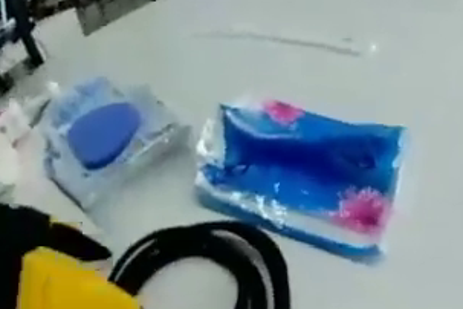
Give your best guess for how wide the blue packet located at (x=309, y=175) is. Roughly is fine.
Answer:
I'd estimate 13 cm.
